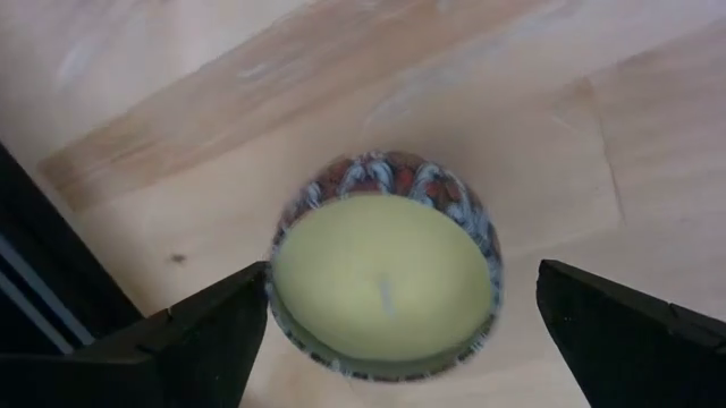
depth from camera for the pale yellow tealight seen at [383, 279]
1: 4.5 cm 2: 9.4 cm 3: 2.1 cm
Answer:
2
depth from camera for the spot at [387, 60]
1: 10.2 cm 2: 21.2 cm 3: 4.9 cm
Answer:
1
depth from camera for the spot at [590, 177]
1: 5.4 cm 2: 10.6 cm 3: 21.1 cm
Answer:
2
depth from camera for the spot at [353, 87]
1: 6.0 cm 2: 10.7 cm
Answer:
2
